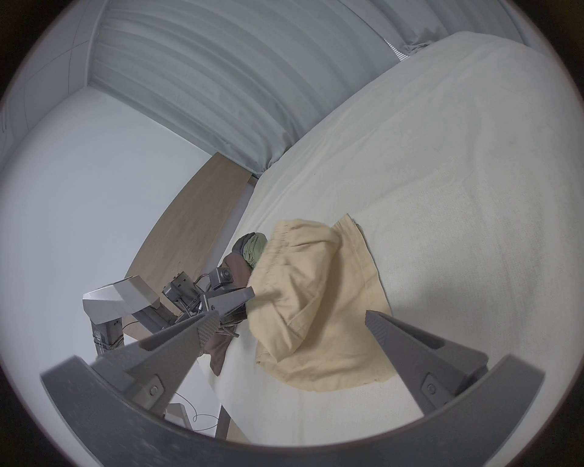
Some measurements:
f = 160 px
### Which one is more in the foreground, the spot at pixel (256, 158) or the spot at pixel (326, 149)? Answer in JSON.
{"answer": "spot at pixel (326, 149)"}

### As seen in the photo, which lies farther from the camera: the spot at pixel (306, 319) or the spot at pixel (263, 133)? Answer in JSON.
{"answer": "spot at pixel (263, 133)"}

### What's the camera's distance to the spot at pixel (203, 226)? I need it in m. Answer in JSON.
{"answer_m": 0.990}

